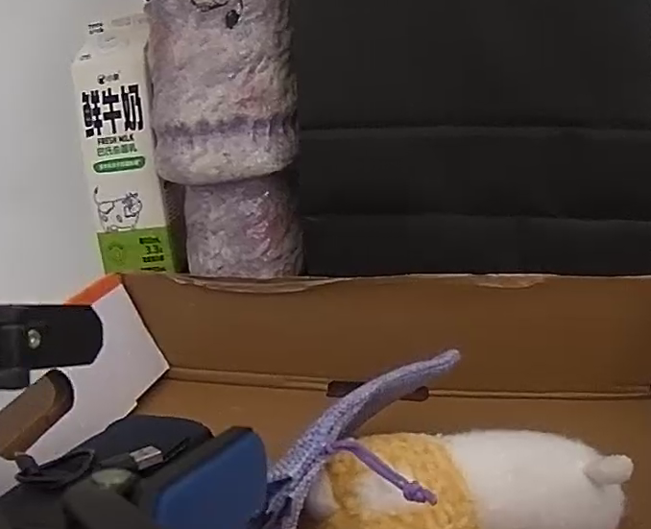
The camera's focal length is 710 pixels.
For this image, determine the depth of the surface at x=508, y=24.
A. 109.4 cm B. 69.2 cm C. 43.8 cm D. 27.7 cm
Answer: C
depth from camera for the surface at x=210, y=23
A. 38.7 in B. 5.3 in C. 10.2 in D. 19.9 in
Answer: D
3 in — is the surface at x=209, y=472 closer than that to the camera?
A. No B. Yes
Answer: A
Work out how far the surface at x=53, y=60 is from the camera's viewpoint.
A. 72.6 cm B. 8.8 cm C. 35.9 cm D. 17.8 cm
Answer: A
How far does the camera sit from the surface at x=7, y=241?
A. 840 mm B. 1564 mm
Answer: A
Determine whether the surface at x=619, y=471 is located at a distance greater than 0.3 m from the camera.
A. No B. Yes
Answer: A
